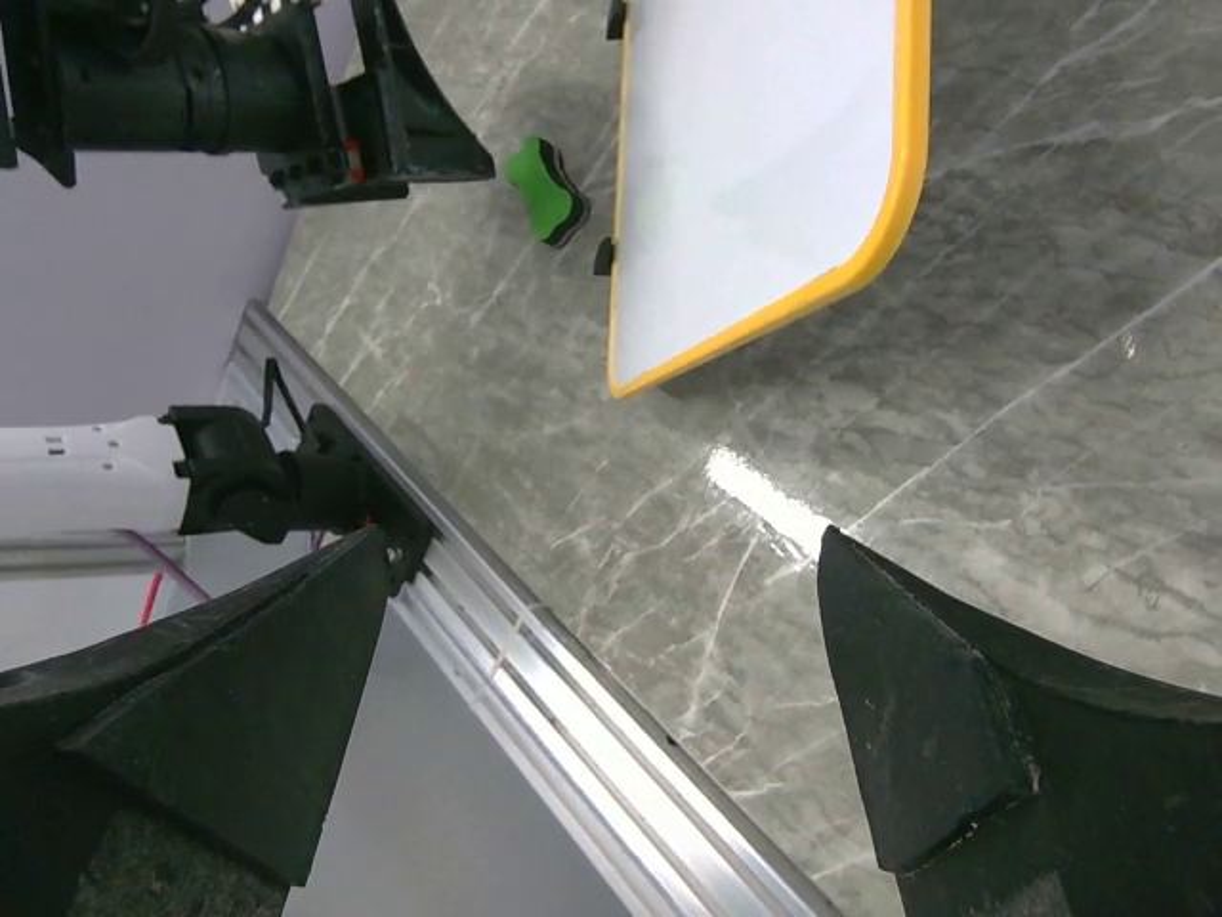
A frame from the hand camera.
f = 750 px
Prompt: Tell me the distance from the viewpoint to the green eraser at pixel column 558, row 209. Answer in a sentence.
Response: From the viewpoint of this photo, the green eraser at pixel column 558, row 209 is 47.3 centimetres away.

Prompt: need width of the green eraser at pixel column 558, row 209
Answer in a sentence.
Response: The green eraser at pixel column 558, row 209 is roughly 3.3 centimetres across.

